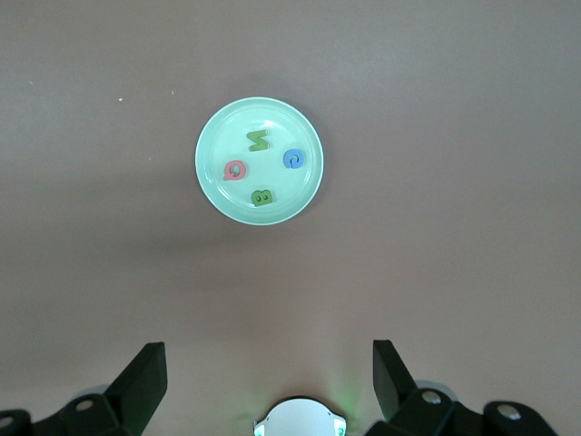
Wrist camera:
Input: What's the green plate's width? Tell me briefly.
Output: 0.196 m wide.
Input: Checking: how far is the green plate from my camera right now? Answer in a sentence.
Output: The camera is 0.555 m from the green plate.
